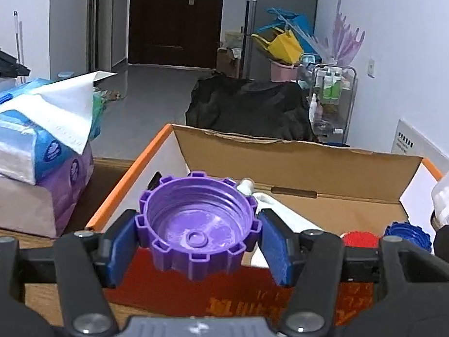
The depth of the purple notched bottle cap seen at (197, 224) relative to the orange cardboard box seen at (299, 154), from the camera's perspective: closer.
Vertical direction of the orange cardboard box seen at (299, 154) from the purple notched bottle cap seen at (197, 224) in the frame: up
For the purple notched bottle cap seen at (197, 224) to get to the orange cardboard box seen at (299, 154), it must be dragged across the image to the right.
